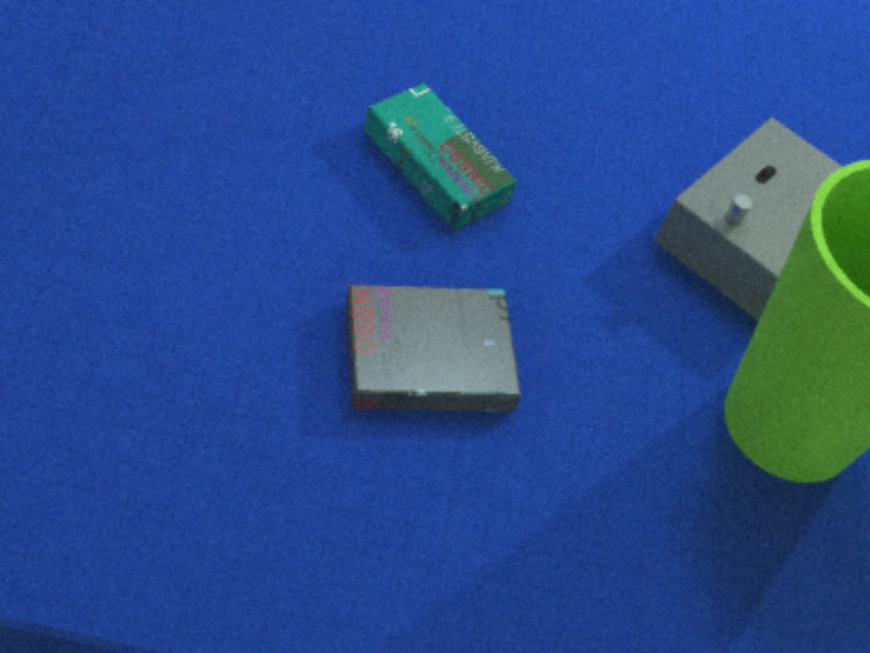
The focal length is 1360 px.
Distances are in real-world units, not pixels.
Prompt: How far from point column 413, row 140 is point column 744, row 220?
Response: 12.6 cm

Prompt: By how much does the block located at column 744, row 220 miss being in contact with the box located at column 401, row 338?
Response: 7.3 cm

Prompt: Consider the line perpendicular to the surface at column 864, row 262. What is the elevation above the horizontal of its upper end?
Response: 6°

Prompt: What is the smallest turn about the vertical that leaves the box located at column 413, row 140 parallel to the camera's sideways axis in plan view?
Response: 52°

